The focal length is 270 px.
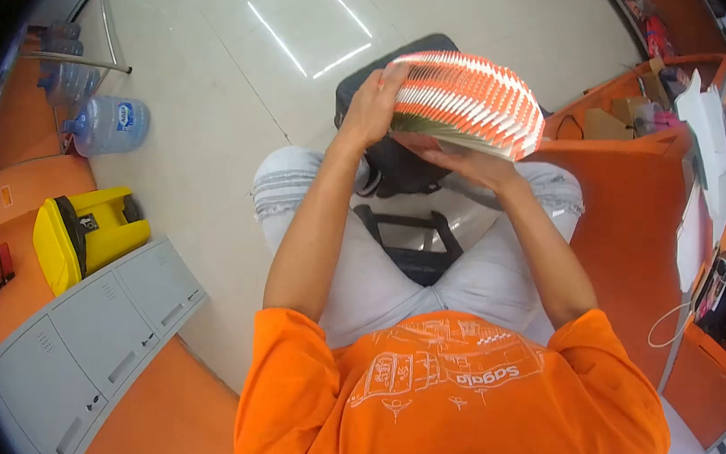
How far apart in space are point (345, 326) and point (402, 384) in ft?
0.574

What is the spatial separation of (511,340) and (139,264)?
4.310 ft

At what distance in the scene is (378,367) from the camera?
26.9cm

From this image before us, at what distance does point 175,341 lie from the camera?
3.764 feet

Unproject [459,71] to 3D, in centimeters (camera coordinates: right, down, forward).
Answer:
(10.5, -17.6, 25.5)

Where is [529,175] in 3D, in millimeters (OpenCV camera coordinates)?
(333, -110, 469)

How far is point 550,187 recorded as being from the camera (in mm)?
421

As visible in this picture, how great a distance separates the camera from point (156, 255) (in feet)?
3.292

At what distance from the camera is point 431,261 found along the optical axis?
0.588m

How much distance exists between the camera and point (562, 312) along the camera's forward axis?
0.302 m

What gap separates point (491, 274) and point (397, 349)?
0.812ft

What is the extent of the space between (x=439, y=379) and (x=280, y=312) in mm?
189

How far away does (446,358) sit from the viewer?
0.303 meters

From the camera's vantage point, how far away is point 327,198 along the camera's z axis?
0.316m

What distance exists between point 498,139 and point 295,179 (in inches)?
10.18

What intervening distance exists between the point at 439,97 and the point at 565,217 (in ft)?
1.127

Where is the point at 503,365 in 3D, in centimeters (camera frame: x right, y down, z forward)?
(16.4, 16.1, 25.8)

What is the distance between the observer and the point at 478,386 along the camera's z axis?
0.241 metres
